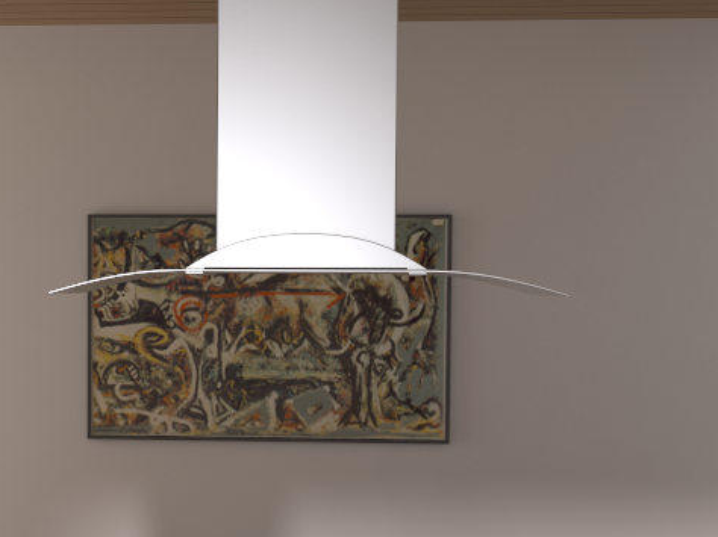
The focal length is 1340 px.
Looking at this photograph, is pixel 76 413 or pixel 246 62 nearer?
pixel 246 62

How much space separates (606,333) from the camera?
4.78 metres

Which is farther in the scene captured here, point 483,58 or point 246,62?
point 483,58

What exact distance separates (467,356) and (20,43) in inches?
75.9

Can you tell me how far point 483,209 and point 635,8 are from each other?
0.82m

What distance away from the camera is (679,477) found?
4782 millimetres

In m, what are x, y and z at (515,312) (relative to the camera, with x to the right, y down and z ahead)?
(0.54, 0.16, 4.77)

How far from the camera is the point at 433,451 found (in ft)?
15.6

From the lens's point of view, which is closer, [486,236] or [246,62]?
[246,62]

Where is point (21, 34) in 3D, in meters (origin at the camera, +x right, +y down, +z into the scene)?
(-1.19, -0.84, 4.71)

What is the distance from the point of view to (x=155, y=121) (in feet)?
15.5

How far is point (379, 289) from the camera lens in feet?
15.5

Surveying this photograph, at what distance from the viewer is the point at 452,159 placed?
4764 millimetres

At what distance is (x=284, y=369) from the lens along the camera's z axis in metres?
4.72

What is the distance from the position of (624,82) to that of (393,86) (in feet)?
10.0

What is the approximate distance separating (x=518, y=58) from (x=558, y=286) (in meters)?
0.80

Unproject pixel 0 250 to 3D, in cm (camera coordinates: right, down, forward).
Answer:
(-128, -7, 470)

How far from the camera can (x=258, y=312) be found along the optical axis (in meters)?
4.72

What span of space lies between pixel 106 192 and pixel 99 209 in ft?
0.21

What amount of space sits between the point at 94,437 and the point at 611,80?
2184mm

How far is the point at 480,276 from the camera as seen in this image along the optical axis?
1.87 m
